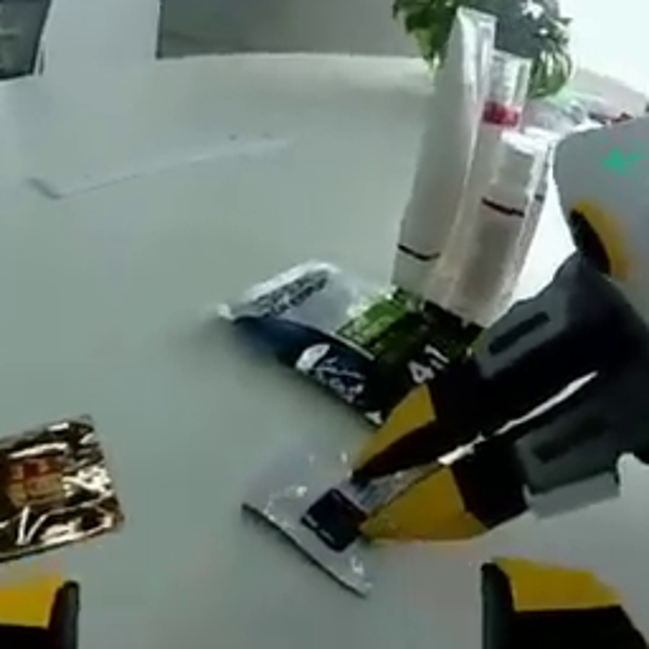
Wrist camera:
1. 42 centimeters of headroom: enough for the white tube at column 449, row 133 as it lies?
yep
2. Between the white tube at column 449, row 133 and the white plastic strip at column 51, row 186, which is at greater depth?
white plastic strip
